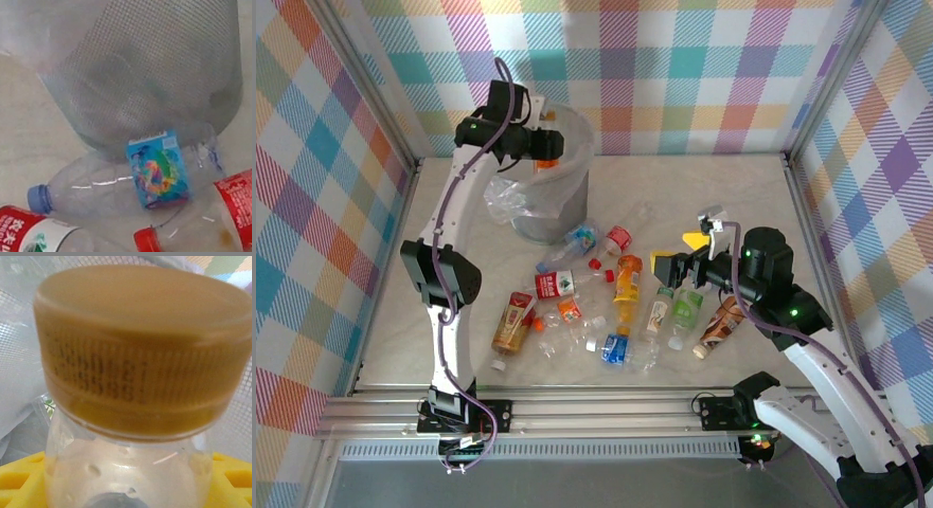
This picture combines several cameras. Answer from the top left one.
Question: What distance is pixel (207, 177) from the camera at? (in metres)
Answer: 0.420

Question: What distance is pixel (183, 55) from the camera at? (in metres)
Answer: 0.414

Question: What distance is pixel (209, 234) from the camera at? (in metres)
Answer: 0.395

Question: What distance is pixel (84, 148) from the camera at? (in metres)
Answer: 0.556

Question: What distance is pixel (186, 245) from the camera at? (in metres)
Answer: 0.400

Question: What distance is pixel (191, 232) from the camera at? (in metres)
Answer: 0.396

